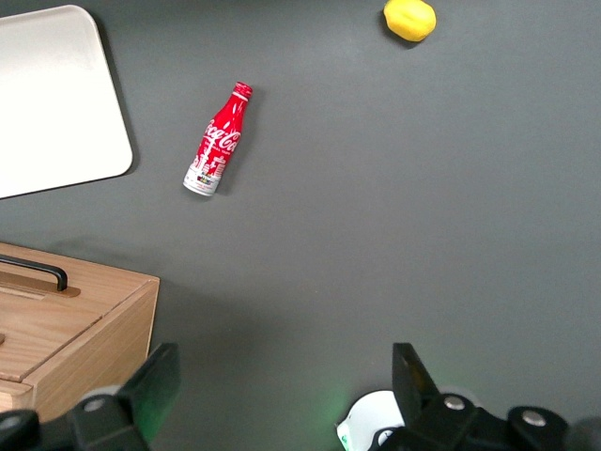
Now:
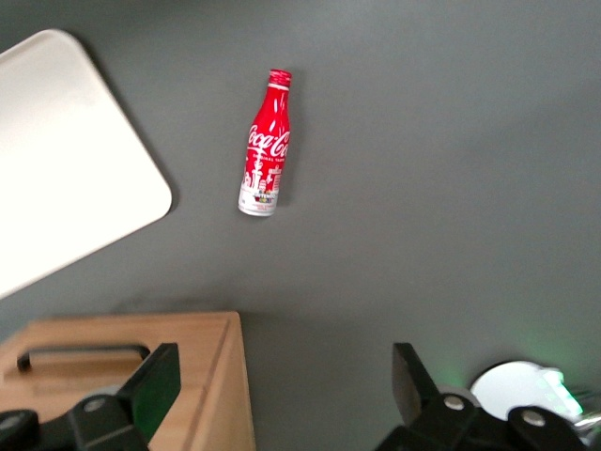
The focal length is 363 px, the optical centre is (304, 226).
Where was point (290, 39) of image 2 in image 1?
[260, 65]
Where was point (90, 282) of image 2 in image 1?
[38, 216]
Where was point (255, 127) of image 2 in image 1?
[213, 121]
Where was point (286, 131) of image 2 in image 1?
[237, 131]
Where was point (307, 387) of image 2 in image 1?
[203, 368]
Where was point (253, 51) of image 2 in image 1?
[229, 65]
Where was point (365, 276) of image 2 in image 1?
[277, 275]
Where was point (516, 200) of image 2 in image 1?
[415, 242]
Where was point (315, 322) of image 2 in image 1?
[225, 306]
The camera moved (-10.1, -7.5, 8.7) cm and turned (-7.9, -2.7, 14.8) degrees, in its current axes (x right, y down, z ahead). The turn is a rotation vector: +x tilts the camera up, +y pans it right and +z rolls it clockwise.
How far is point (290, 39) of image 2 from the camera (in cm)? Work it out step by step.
In image 1: (260, 65)
Lens distortion: small
Without the rotation = (260, 65) rotated by (7.9, 2.7, -14.8) degrees = (226, 19)
Disparity in x = 226 - 290 = -64 px
Pixels from centre = 226 - 304 = -78 px
Depth = (focal length * move right - pixels from centre * move ahead) / disparity = (363 * (-10.1) - (-78) * 8.7) / (-64) = (-3666.3 - (-678.6)) / (-64) = -2987.7 / (-64) = 46.7 cm
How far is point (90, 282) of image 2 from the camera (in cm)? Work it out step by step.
In image 1: (38, 216)
Lens distortion: small
Without the rotation = (38, 216) rotated by (7.9, 2.7, -14.8) degrees = (63, 232)
Disparity in y = 232 - 282 = -50 px
Pixels from centre = 232 - 226 = 6 px
Depth = (focal length * move down - pixels from centre * move ahead) / disparity = (363 * (-7.5) - 6 * 8.7) / (-50) = (-2722.5 - 52.2) / (-50) = -2774.7 / (-50) = 55.5 cm
